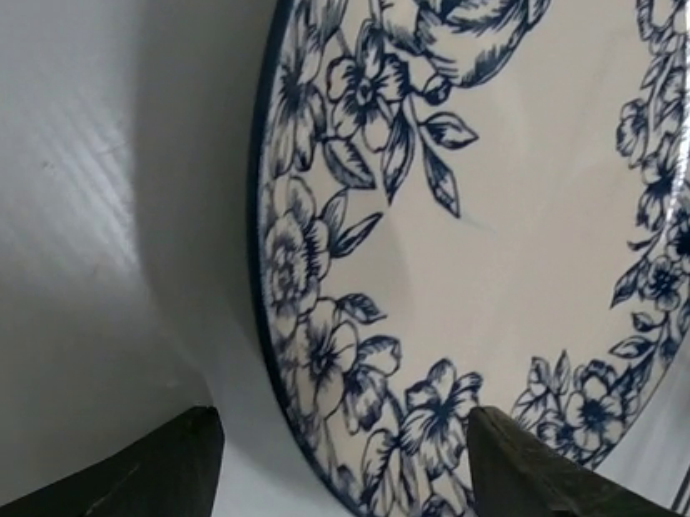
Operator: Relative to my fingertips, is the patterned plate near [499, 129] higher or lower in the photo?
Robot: higher
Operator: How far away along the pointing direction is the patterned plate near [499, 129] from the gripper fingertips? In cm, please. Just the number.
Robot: 7.4
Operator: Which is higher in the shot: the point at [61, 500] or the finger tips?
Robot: the finger tips
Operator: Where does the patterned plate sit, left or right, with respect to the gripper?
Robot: right
